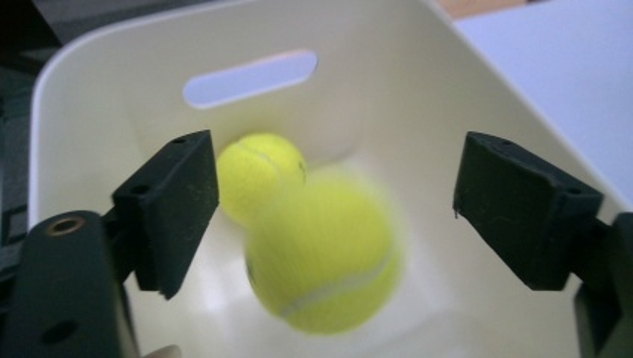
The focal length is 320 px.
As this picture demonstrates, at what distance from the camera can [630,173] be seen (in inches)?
11.57

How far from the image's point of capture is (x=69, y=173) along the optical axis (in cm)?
13.6

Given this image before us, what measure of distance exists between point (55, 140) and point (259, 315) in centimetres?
15.6

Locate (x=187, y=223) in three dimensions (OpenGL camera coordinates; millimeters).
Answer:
(-33, -12, -84)

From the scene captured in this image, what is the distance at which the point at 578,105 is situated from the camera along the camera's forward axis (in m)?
0.331

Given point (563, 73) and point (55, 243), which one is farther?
point (563, 73)

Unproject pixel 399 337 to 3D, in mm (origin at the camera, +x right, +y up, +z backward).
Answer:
(56, -106, -213)

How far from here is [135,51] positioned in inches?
5.93

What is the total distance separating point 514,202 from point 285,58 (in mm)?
291

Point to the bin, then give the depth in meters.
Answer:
(418, 67), 0.180 meters

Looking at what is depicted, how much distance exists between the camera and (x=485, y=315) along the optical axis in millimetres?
202

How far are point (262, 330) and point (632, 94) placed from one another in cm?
44.3

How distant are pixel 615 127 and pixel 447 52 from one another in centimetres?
28.6

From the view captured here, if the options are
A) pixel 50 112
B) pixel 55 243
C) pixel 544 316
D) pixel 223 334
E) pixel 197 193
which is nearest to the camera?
pixel 55 243

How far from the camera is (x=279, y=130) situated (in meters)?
0.237

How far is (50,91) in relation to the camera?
12.8 centimetres

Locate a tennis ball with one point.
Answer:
(324, 254)

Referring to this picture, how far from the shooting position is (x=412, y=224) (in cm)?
23.9

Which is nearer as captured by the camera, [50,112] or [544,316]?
[50,112]
